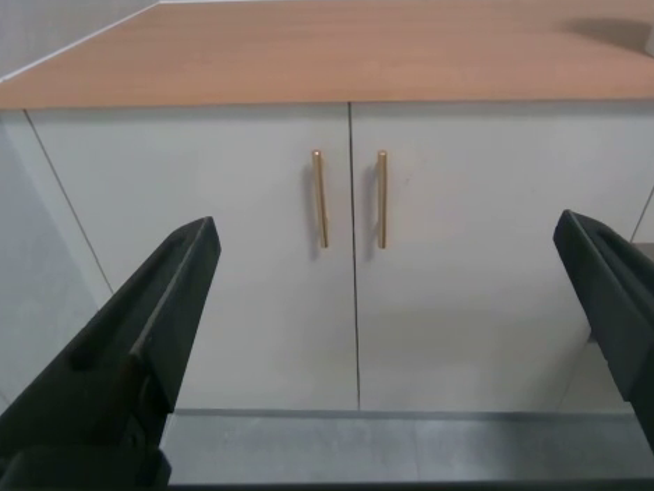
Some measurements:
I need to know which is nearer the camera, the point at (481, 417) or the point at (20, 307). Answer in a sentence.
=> Weighing the point at (481, 417) against the point at (20, 307) for camera distance, the nearer is the point at (20, 307).
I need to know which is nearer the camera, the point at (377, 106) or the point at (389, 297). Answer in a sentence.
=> Weighing the point at (377, 106) against the point at (389, 297) for camera distance, the nearer is the point at (377, 106).
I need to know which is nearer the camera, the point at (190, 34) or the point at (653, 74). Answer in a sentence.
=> Weighing the point at (190, 34) against the point at (653, 74) for camera distance, the nearer is the point at (653, 74).
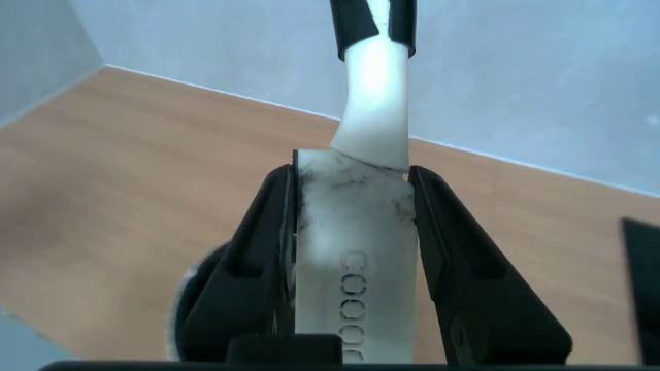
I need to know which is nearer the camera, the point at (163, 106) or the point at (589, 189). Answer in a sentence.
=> Weighing the point at (163, 106) against the point at (589, 189) for camera distance, the nearer is the point at (589, 189).
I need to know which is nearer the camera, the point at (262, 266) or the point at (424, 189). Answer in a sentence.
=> Weighing the point at (262, 266) against the point at (424, 189) for camera distance, the nearer is the point at (262, 266).
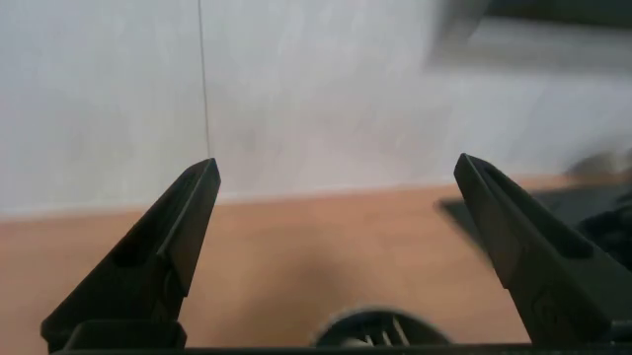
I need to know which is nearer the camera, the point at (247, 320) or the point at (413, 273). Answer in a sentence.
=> Weighing the point at (247, 320) against the point at (413, 273) for camera distance, the nearer is the point at (247, 320).
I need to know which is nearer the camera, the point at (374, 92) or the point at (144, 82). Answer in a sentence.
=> Weighing the point at (374, 92) against the point at (144, 82) for camera distance, the nearer is the point at (144, 82).
